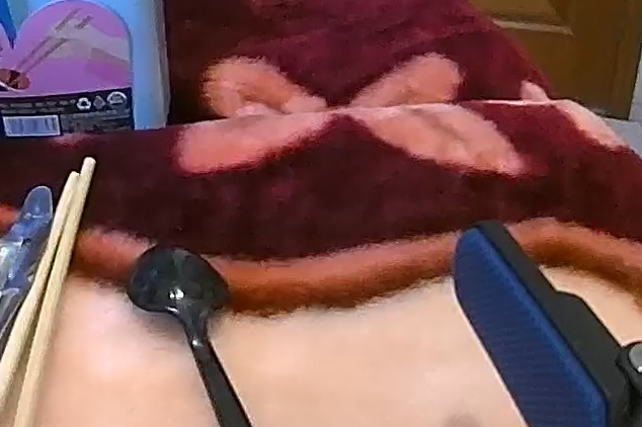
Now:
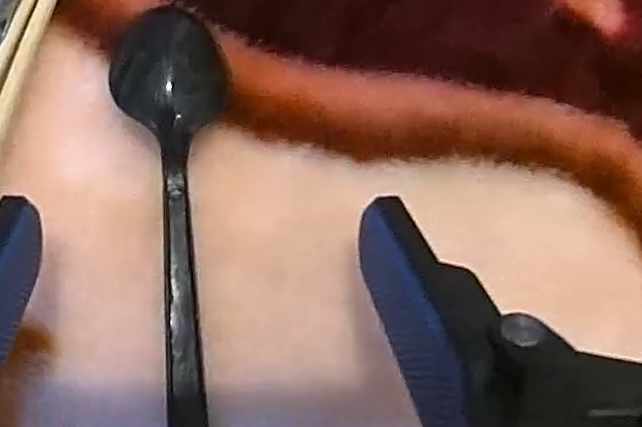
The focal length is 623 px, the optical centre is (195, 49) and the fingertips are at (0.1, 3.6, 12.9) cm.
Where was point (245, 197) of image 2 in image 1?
[264, 353]
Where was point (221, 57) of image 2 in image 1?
[214, 269]
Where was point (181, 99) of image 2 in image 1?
[191, 301]
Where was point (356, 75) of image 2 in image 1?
[323, 257]
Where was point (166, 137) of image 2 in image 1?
[187, 321]
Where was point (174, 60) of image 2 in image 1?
[180, 272]
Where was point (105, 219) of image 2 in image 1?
[149, 394]
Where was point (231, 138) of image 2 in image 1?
[239, 319]
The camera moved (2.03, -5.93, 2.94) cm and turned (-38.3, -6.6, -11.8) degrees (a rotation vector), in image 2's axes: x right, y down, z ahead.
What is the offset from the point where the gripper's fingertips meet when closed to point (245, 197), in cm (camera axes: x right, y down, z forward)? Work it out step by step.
Same point in image 1: (264, 353)
Lens distortion: too large to triangulate
Estimated depth: about 14.1 cm
Right of the camera = (x - centre x) * depth / focal length = (245 - 195) * 14.1 / 623 = 1.1 cm
Down from the camera = (y - centre y) * depth / focal length = (197 - 49) * 14.1 / 623 = 3.3 cm
Offset = (right, down, depth) - fingertips = (1.1, 3.3, 14.1) - (0.1, 3.6, 12.9) = (1.0, -0.3, 1.2) cm
Between the fingers? maybe
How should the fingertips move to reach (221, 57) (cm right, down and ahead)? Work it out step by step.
Same point in image 1: (214, 269)
Lens distortion: small
With the camera's turn undone = (214, 269) rotated by (38.3, 6.6, 11.8) degrees = (287, -154)
Disparity in y = -154 - 57 = -211 px
Pixels from centre = -154 - 49 = -203 px
Depth = (focal length * move down - pixels from centre * move ahead) / disparity = (623 * (-5.93) - (-203) * 2.94) / (-211) = (-3694.39 - (-596.82)) / (-211) = -3097.57 / (-211) = 14.7 cm
Right of the camera = (x - centre x) * depth / focal length = (221 - 195) * 14.7 / 623 = 0.6 cm
Down from the camera = (y - centre y) * depth / focal length = (57 - 49) * 14.7 / 623 = 0.2 cm
Offset = (right, down, depth) - fingertips = (0.6, 0.2, 14.7) - (0.1, 3.6, 12.9) = (0.5, -3.4, 1.8) cm
Between the fingers? no
